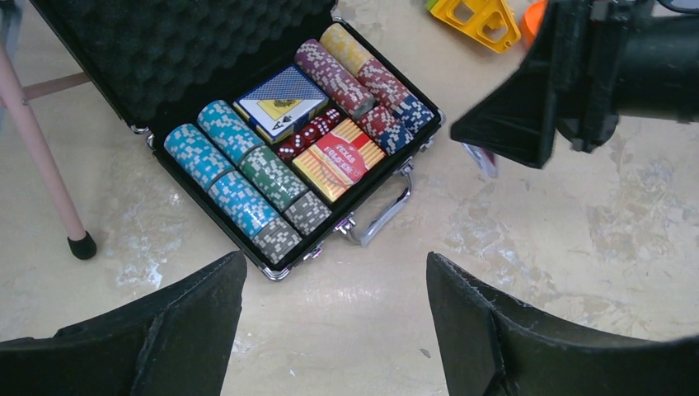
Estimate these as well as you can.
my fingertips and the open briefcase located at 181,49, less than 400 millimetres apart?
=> Yes.
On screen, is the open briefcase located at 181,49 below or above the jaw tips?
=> Above.
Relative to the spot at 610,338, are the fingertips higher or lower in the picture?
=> Higher.
